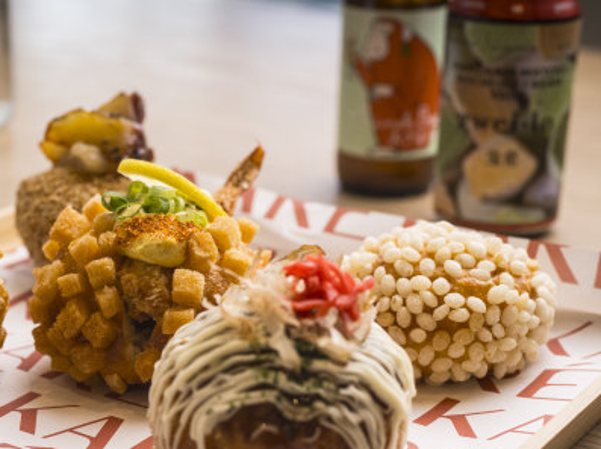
The puffed rice coated ball less wide than 190 mm?

yes

The green onion garnish at (152, 203) — real length? (in millimetres) No need to be exact. Digits only.

39

Calculate the distance from the green onion garnish at (152, 203) to the lemon slice at (171, 182). (in millimetres) No need to be exact. Digits only.

15

